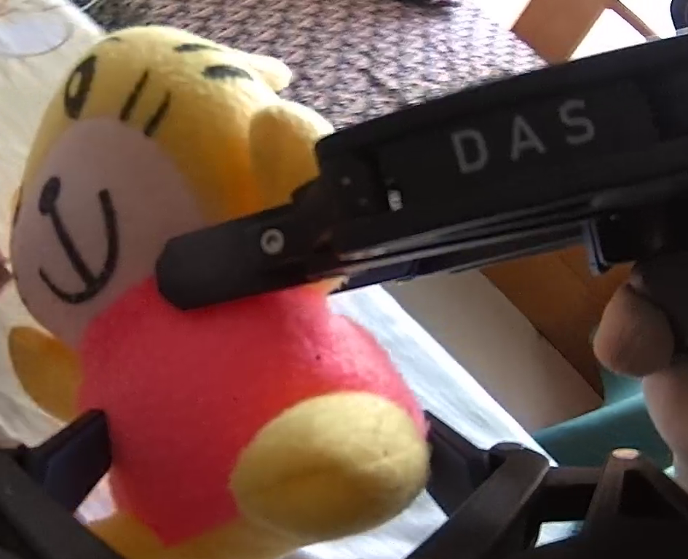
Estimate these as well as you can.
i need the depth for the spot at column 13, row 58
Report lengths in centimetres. around 29.7 cm
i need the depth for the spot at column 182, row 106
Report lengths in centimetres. around 12.5 cm
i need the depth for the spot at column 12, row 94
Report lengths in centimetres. around 28.2 cm
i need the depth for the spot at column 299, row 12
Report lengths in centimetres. around 73.2 cm
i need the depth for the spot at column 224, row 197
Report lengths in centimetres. around 12.5 cm
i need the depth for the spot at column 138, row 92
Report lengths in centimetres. around 12.7 cm
